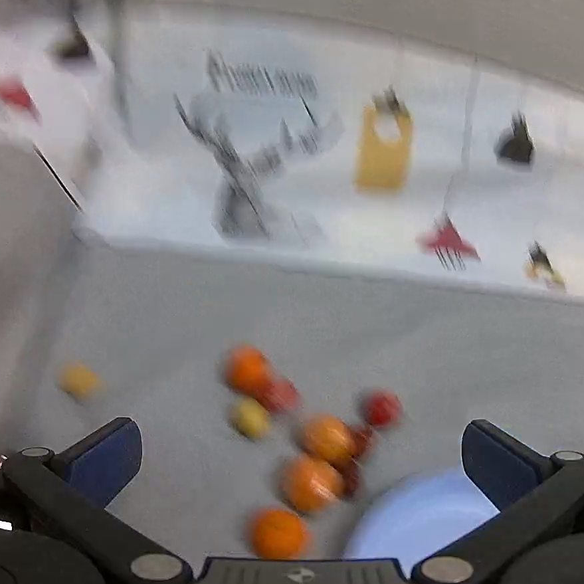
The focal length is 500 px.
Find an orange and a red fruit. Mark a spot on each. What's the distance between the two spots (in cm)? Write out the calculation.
Orange: pixel (280, 533), depth: about 31.0 cm
Red fruit: pixel (380, 406), depth: about 40.9 cm
Offset in the image plane: about 10.4 cm
Depth offset = 40.9 - 31.0 = 9.9 cm
Distance = sqrt(offset in the image plane^2 + depth offset^2) = sqrt(10.4^2 + 9.9^2) = 14.4 cm
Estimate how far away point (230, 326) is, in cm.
45.9
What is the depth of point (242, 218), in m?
0.566
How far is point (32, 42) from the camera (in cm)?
47.4
